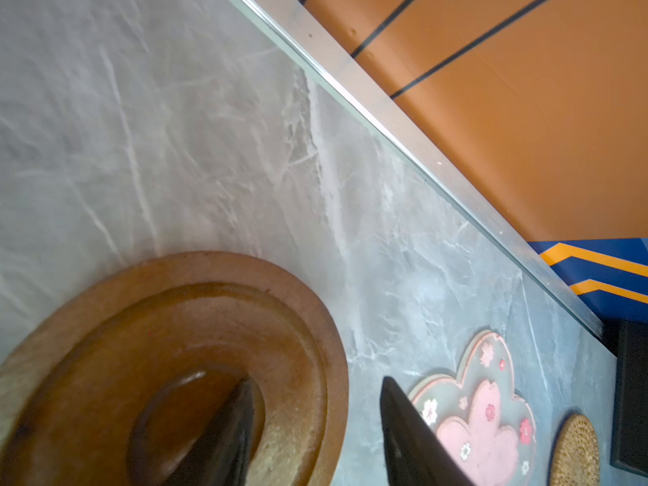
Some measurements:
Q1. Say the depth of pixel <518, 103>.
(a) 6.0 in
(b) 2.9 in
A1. a

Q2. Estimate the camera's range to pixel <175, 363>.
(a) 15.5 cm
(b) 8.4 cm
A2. b

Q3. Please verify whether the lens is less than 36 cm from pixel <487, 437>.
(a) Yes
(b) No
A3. a

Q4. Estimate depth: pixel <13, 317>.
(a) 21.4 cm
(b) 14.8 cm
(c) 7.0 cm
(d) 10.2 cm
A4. c

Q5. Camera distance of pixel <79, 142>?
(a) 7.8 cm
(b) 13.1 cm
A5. a

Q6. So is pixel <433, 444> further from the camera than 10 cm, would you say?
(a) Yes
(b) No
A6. b

